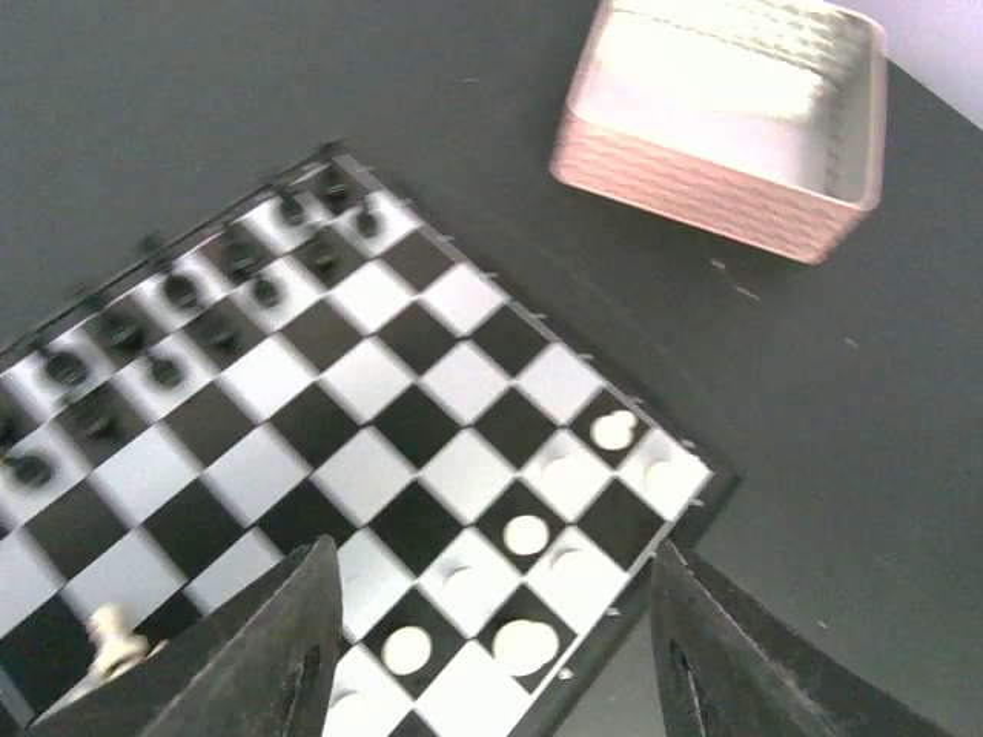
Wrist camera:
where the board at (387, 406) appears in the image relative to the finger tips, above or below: Above.
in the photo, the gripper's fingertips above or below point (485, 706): Above.
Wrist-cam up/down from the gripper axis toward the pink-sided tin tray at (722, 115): Up.
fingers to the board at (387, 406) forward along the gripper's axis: 16.8 centimeters.
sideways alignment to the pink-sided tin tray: Right: 14.7 centimeters.
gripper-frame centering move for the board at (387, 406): Left: 5.1 centimeters, down: 6.1 centimeters.
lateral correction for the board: Left.
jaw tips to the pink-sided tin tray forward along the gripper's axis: 36.6 centimeters.
